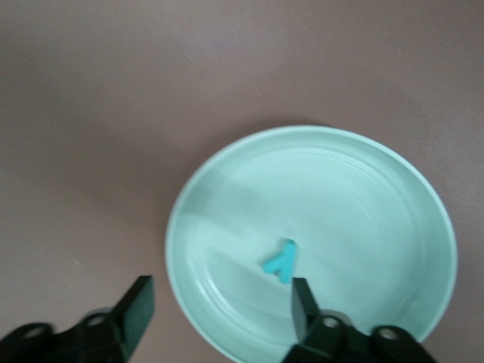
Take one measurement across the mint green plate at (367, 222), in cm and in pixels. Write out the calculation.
True size ≈ 19.4 cm
Edges: (167, 261), (448, 219)
Size in pixels = √((448 - 167)² + (261 - 219)²) = 284 px
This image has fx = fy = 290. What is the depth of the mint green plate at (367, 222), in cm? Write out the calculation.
Depth = focal length × true size / size in pixels = 290 × 19.4 / 284 = 19.8 cm
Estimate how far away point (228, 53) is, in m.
0.203
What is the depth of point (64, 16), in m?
0.213
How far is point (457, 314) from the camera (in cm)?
22.3
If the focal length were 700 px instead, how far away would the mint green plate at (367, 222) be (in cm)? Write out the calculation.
Depth = focal length × true size / size in pixels = 700 × 19.4 / 284 = 47.8 cm
